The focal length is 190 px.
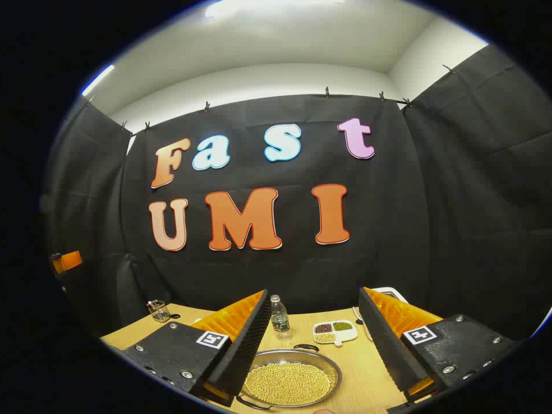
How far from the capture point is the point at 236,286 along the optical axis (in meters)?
0.823

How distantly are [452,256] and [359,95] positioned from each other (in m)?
1.229

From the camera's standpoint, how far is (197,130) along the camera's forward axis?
40.45 inches

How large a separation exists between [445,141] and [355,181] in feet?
1.905

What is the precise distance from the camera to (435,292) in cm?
58.9

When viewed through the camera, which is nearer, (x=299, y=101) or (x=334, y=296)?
(x=334, y=296)

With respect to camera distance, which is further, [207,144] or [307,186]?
[207,144]

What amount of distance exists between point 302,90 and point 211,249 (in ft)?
4.223

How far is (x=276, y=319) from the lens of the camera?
1.624 feet

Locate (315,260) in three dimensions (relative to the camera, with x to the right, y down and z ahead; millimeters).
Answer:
(173, 275, 784)

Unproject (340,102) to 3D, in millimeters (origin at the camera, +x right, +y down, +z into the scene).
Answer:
(368, -758, 940)

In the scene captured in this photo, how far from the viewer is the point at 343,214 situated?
2.650 feet

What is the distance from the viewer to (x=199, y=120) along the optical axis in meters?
1.047

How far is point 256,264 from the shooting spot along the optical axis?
824mm

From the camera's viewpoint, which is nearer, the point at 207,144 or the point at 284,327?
the point at 284,327

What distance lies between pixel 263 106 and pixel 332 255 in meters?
1.035

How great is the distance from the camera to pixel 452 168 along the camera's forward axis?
56.6cm

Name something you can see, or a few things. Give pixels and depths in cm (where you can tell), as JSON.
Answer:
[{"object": "pot", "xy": [288, 382]}, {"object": "desk", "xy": [364, 374]}, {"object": "snack tray", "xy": [334, 331], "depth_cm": 47.7}, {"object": "bottle", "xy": [279, 318], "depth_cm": 49.6}]
